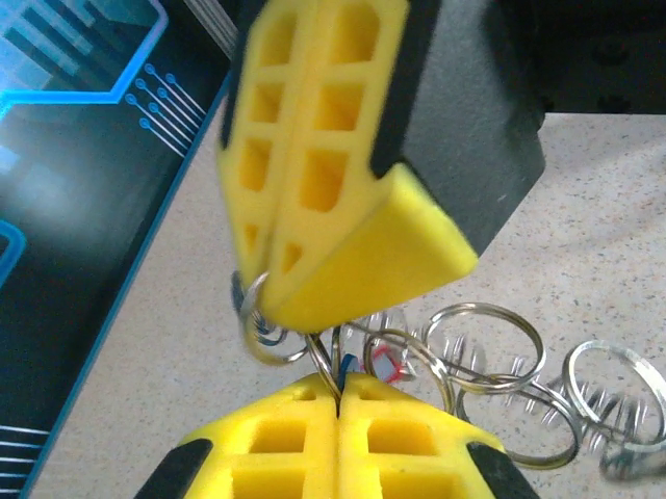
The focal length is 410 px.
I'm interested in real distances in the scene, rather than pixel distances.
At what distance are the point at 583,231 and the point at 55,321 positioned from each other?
68.1cm

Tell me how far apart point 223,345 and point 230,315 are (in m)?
0.039

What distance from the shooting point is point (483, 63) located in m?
0.062

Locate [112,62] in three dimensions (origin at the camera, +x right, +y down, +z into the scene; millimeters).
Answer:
(-360, -305, 656)

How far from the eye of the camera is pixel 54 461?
0.530 meters

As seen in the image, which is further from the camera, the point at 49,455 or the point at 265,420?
the point at 49,455

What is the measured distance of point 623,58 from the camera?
80 millimetres

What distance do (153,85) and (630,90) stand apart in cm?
78.5

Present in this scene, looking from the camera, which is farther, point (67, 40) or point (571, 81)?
point (67, 40)

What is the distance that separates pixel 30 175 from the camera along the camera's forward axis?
560mm

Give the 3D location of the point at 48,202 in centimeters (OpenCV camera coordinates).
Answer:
(-41.1, -6.8, 57.9)

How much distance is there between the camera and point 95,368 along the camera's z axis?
582mm

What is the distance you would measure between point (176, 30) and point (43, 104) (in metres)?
0.300

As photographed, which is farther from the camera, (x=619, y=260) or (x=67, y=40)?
(x=67, y=40)

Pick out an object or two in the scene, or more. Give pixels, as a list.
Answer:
- keyring [486,348]
- ring [257,319]

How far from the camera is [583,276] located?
0.342 meters

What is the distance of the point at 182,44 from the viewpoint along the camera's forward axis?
0.768 meters

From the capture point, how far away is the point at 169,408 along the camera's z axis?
483mm
